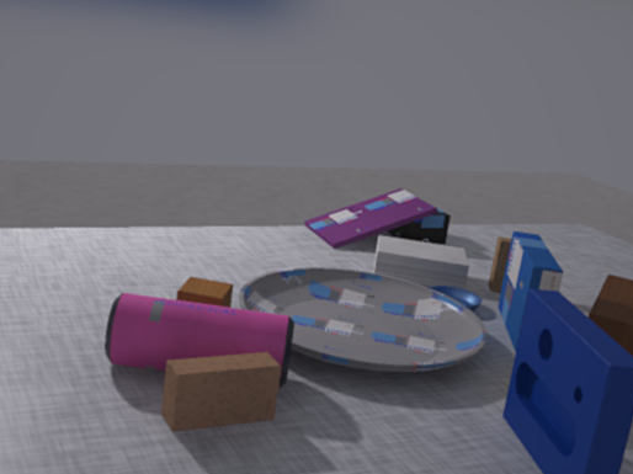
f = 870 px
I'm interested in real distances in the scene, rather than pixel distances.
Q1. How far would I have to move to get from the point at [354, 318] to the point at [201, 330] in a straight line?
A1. Around 211mm

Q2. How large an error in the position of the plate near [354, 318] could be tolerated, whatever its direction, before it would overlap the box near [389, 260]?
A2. Around 47mm

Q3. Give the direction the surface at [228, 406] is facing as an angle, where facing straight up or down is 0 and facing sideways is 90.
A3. Around 90°

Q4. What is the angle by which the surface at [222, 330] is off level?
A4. Around 47°

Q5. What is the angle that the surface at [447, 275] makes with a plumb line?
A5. Around 0°

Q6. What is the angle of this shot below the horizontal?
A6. Around 16°

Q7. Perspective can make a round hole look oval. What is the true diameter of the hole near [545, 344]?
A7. Around 22mm

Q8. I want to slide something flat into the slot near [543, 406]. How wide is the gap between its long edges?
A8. Around 28mm

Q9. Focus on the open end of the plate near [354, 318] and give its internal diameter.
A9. Around 208mm

